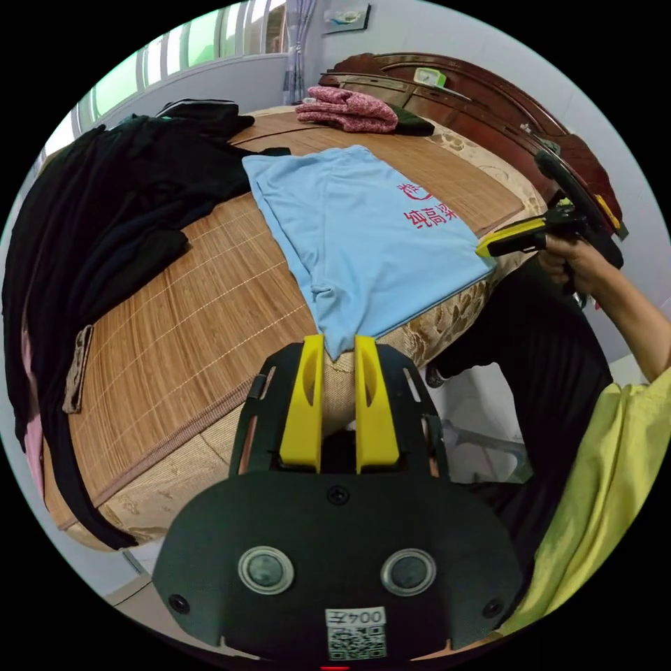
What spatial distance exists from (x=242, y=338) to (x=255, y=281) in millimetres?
84

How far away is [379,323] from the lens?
227 millimetres

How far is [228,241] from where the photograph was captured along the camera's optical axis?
0.27 meters

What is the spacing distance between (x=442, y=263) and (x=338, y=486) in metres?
0.32

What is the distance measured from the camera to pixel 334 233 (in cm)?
25.7

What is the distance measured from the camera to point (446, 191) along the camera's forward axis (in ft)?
1.33

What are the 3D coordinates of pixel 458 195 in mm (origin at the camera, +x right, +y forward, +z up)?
(344, 406, 416)

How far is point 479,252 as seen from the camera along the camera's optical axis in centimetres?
29.8

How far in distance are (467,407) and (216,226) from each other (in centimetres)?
125.8

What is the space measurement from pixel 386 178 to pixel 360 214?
0.19 m

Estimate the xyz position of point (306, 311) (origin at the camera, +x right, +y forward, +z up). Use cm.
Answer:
(-3.7, 23.4, 3.6)

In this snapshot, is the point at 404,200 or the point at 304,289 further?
the point at 404,200

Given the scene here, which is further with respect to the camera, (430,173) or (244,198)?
(430,173)

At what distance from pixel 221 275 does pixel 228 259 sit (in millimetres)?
32

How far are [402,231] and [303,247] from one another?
16.3 cm

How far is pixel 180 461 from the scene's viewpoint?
0.16 m

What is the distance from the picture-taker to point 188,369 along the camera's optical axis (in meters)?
0.19

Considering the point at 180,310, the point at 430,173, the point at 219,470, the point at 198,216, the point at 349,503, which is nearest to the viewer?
the point at 349,503

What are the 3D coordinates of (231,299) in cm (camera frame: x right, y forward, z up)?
(-13.8, 23.1, 5.5)

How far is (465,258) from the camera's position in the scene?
0.29m

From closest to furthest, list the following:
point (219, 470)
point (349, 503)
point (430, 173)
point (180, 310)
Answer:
point (349, 503) → point (219, 470) → point (180, 310) → point (430, 173)

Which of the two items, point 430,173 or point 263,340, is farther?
point 430,173

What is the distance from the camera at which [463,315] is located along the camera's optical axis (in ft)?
1.09
